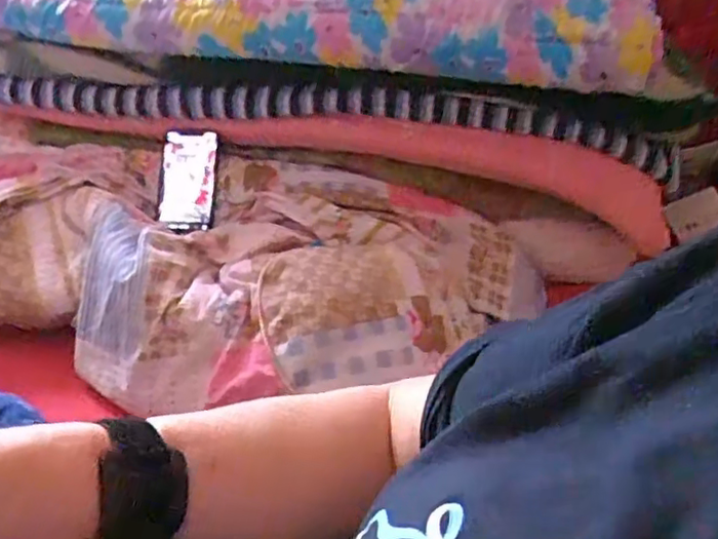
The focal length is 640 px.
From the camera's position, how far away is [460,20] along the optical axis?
0.656 meters

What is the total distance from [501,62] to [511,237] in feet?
0.748

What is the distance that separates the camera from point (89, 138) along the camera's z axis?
818 millimetres

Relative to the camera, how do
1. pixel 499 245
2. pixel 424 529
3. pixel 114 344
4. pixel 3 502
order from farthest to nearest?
pixel 499 245
pixel 114 344
pixel 3 502
pixel 424 529

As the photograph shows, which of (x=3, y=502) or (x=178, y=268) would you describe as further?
(x=178, y=268)

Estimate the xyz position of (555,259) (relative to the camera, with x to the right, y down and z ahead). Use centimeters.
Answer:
(24.9, -1.3, 79.4)

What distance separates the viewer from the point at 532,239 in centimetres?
79.5

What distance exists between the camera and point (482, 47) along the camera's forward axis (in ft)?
2.141

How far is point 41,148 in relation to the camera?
2.701 ft

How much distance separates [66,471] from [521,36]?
554 mm

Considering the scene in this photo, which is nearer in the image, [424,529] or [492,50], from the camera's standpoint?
[424,529]

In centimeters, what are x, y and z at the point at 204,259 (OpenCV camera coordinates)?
(-16.9, -1.1, 71.2)

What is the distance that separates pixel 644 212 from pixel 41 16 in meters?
0.745

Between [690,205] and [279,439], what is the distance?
0.638 meters

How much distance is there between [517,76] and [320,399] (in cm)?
44.4

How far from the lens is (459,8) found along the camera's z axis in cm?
64.9

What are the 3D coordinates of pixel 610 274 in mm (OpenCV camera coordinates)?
(321, 7, 797)

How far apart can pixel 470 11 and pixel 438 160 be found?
180 millimetres

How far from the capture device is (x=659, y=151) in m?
0.733

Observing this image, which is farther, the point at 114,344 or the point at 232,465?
the point at 114,344

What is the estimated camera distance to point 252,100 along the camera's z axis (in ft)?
2.506

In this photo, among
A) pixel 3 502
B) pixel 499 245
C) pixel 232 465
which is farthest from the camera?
pixel 499 245

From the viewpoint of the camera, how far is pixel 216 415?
31.6 cm
